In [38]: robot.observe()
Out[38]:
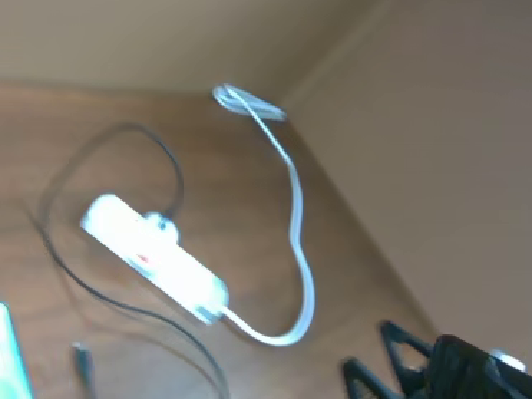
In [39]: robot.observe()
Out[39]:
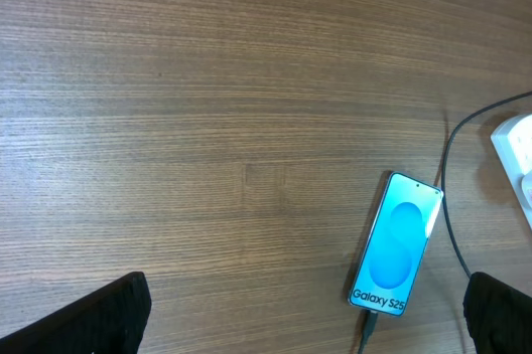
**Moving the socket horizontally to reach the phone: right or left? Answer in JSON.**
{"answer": "left"}

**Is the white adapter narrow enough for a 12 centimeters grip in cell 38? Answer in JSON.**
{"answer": true}

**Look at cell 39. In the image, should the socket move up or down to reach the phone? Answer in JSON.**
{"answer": "down"}

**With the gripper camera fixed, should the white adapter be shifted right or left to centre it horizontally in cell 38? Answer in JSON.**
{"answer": "right"}

